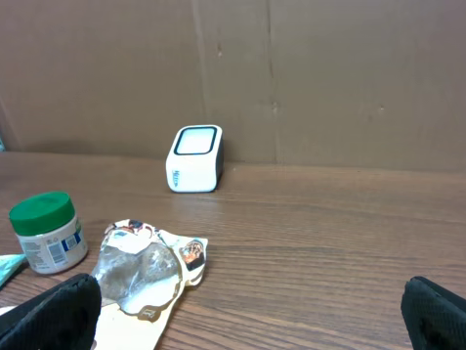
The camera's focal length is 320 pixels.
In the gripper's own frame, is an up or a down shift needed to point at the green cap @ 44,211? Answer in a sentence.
You'd move down.
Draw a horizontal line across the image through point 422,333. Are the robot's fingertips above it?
Yes.
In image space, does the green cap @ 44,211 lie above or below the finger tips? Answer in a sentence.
In the picture, the green cap @ 44,211 is above the finger tips.
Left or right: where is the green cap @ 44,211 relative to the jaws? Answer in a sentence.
Pretty sure it's left.
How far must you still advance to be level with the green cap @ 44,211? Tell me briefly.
Something like 25 cm.
